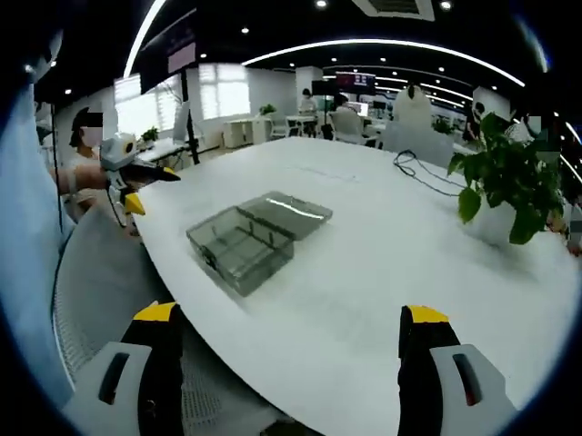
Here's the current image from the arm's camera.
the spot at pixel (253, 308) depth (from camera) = 9 inches
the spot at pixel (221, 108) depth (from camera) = 167 inches
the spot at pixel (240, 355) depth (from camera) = 7 inches
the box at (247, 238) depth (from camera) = 14 inches
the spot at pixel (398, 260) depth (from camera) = 12 inches
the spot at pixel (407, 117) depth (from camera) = 66 inches
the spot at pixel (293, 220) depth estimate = 15 inches
